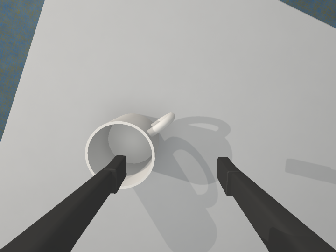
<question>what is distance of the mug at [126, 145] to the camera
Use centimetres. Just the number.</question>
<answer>31.4</answer>
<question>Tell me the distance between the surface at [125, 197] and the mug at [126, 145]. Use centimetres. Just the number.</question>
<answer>9.0</answer>
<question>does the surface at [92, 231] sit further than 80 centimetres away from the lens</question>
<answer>no</answer>
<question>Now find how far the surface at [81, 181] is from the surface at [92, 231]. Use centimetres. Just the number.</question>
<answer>8.9</answer>
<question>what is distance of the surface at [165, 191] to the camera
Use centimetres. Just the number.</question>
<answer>33.0</answer>
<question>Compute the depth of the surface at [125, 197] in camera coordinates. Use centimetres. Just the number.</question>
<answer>33.3</answer>
